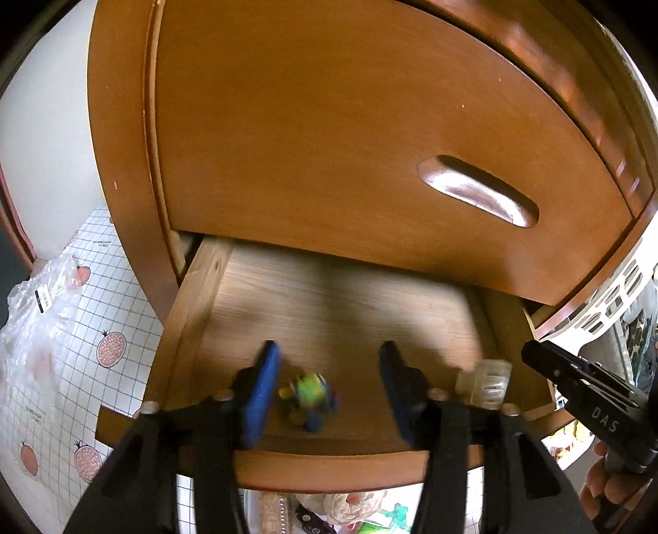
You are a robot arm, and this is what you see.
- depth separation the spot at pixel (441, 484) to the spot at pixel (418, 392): 1.4 in
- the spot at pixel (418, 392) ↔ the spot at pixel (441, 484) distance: 1.5 in
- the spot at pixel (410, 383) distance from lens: 3.3 in
